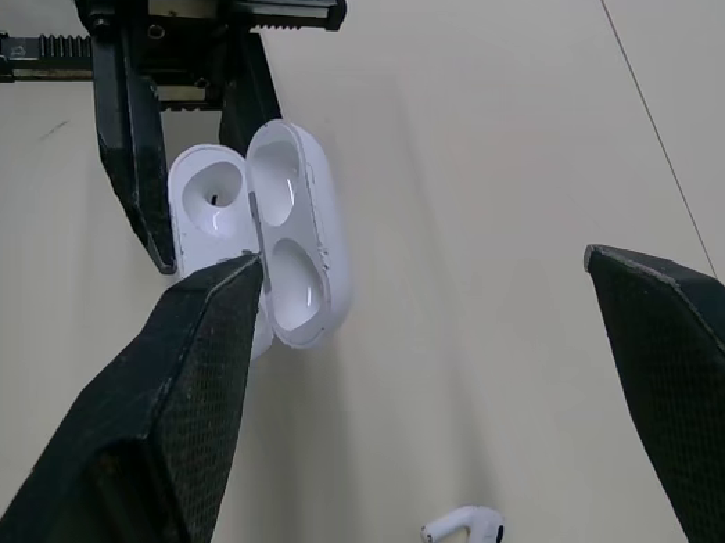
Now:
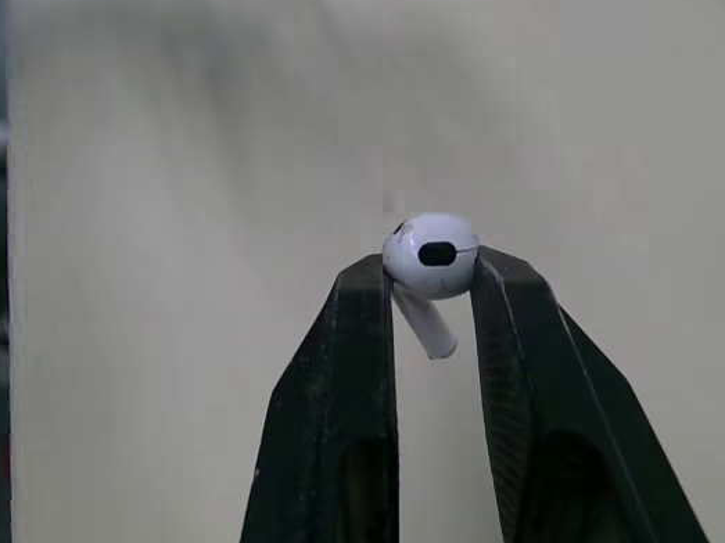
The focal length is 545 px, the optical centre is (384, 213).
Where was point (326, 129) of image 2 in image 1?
hidden
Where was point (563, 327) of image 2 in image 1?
on the gripper
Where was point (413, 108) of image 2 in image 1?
[380, 232]
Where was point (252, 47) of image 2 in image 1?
hidden
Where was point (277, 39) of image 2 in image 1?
hidden
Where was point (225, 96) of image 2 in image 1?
hidden
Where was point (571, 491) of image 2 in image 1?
on the gripper
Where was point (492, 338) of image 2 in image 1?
on the gripper
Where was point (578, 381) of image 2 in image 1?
on the gripper
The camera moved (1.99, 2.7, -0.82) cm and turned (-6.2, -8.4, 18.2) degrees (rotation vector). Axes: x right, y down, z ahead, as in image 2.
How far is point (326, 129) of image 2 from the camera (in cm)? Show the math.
Match in image 1: hidden, so can't triangulate
Depth by eye ≈ 26.0 cm
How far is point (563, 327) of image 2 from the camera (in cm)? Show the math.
Match in image 1: it moves with the camera, so can't triangulate
Depth by eye ≈ 7.0 cm
